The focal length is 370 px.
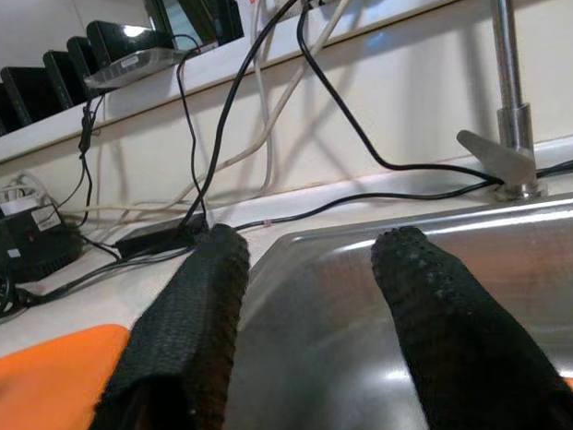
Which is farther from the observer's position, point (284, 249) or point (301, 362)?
point (284, 249)

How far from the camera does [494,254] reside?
0.338 meters

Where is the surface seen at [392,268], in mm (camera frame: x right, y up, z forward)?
(26, -13, 89)

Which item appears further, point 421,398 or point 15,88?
point 15,88

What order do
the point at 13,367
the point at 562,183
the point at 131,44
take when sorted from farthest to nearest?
the point at 131,44, the point at 562,183, the point at 13,367

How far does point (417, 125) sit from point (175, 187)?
0.367 metres

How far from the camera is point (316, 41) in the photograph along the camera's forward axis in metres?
0.373

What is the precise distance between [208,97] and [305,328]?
0.338 meters

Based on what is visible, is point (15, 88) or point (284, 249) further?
point (15, 88)

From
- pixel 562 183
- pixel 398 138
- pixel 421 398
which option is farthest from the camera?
pixel 398 138

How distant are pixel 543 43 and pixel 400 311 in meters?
0.407

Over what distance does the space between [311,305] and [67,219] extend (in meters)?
0.536

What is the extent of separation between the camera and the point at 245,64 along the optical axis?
0.400 metres

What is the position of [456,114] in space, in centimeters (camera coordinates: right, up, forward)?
(19.5, 11.5, 41.3)

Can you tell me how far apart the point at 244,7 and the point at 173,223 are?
0.324 meters

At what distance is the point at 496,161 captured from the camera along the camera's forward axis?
0.327 m

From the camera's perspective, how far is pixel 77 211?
2.155ft

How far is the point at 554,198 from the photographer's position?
0.329m

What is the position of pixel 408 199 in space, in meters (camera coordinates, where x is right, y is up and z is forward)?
(0.149, 0.019, 0.444)

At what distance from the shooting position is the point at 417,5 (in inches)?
14.32

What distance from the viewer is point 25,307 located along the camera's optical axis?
49.4 centimetres

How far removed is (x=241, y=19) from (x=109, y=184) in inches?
13.75

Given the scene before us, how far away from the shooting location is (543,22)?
35.1 cm
